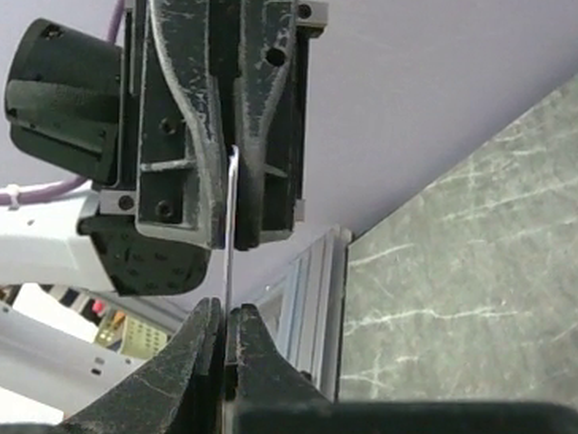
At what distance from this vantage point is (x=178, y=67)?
200 millimetres

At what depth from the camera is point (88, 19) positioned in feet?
1.93

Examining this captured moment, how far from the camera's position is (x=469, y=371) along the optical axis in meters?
0.47

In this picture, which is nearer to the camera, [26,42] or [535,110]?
[26,42]

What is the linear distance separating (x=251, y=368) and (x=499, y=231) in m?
0.46

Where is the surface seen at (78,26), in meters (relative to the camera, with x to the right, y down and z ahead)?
(-0.204, -0.184, 0.597)

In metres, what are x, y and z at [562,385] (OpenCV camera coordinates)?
(0.171, 0.106, 0.397)

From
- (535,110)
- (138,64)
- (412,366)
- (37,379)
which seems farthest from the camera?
(535,110)

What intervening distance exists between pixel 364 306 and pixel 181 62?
467 mm

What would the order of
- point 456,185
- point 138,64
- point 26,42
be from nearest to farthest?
1. point 138,64
2. point 26,42
3. point 456,185

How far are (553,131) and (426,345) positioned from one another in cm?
20.7

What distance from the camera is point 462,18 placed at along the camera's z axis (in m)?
0.56

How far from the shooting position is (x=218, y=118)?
0.18 m

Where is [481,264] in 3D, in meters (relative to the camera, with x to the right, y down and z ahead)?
(0.157, 0.039, 0.519)

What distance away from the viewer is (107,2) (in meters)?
0.58

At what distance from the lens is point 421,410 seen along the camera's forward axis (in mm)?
39

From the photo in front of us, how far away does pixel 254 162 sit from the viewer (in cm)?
17.5

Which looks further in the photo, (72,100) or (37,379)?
(37,379)

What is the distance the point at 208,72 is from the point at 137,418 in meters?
0.14

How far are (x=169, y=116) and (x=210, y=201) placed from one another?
0.07 meters

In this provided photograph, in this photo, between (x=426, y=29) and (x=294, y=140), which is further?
(x=426, y=29)

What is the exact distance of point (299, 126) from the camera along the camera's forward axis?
0.820 ft

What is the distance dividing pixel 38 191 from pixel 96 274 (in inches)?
2.51
